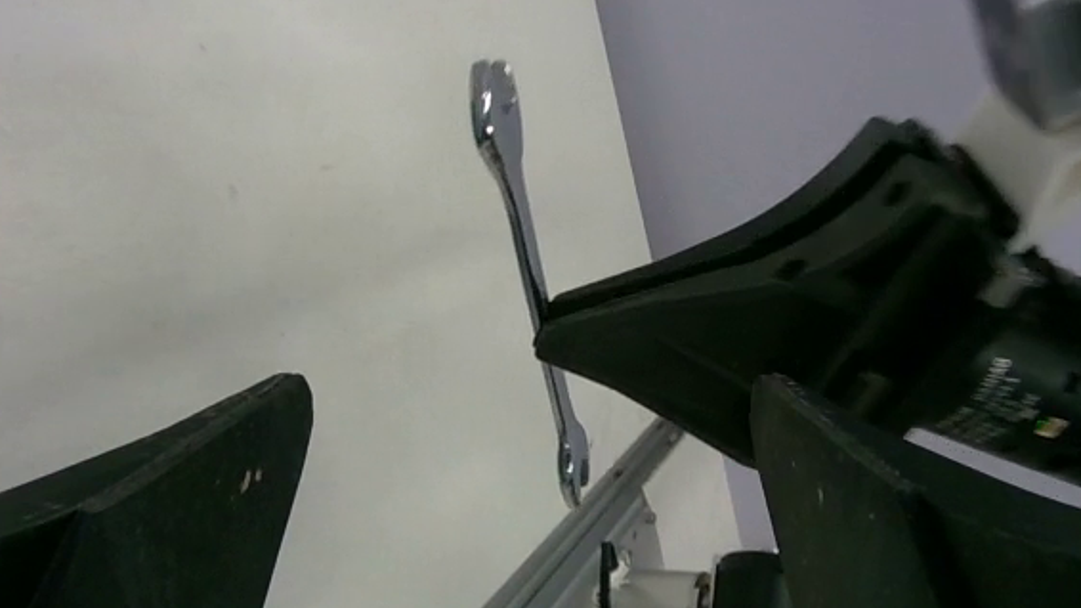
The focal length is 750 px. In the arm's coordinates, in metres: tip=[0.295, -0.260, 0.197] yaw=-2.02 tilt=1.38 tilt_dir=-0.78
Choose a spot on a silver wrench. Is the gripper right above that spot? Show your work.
Silver wrench: pixel (495, 92)
Where the gripper would land: (26, 452)
Gap right in the image ≈ 0.015 m
Gap up in the image ≈ 0.085 m
Image right, in the arm's axes = (cos(yaw), sin(yaw)) = (cos(-2.02), sin(-2.02)) = (-0.434, -0.901)
Image up, in the arm's axes = (-sin(yaw), cos(yaw)) = (0.901, -0.434)
Move = gap right · image right + gap up · image up = 0.015 · (-0.434, -0.901) + 0.085 · (0.901, -0.434) = (0.070, -0.050) m
Target = tip + move = (0.295, -0.260) + (0.070, -0.050) = (0.365, -0.310) m
Length of the move = √(0.070² + (-0.050)²) = 0.086 m
Lined up (within 0.02 m)? 0.086 ≥ 0.02, so no
